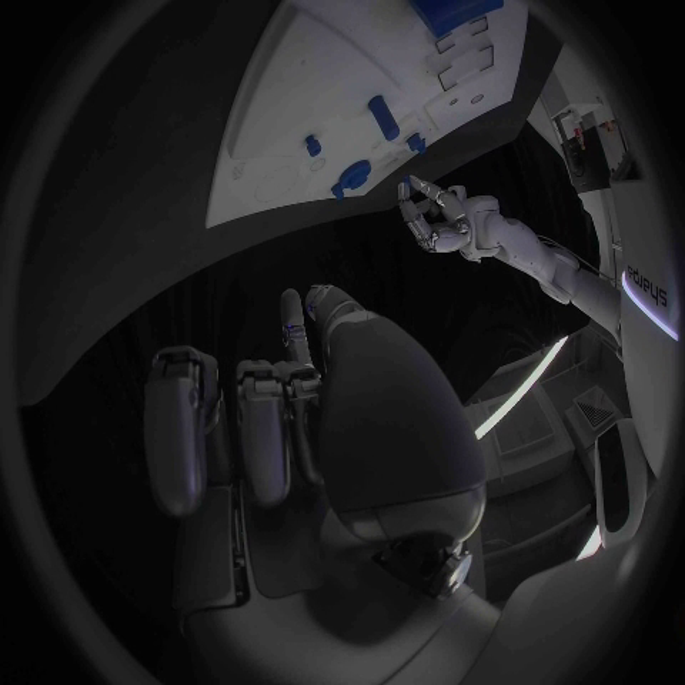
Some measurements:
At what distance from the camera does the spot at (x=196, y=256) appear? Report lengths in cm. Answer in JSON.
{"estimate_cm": 24.2}
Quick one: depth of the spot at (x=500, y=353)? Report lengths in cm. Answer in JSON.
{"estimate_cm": 111.0}
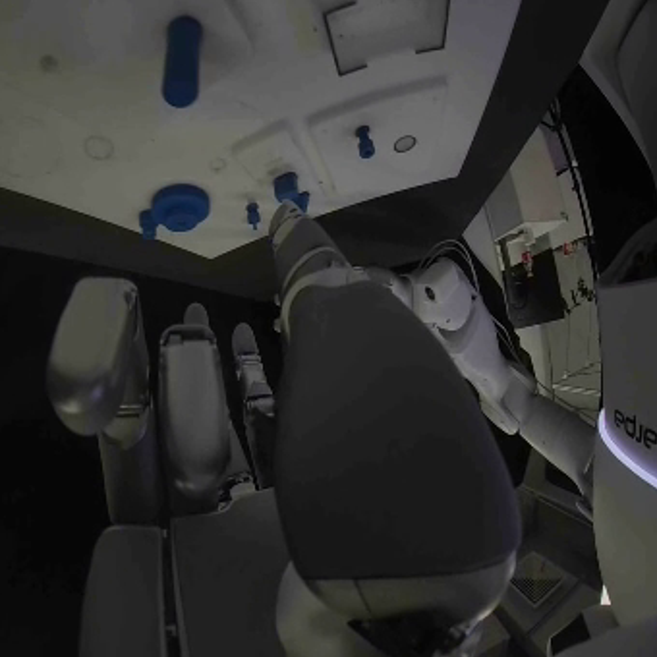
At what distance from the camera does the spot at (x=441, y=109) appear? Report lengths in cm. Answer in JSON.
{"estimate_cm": 17.8}
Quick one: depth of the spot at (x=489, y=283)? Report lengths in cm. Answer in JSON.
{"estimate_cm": 135.9}
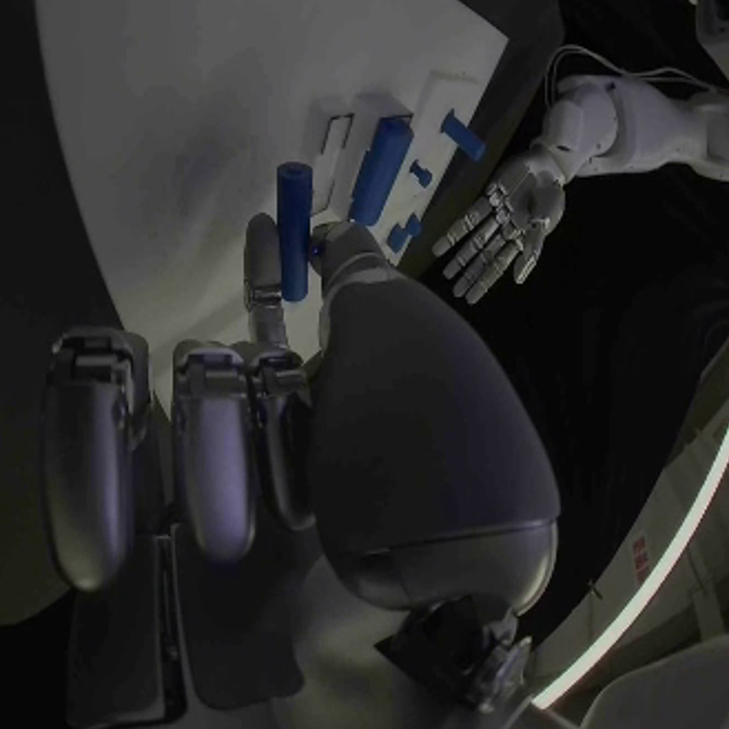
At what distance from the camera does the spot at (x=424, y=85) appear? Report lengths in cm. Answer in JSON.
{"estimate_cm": 17.7}
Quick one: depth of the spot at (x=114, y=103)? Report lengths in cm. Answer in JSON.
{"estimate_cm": 5.3}
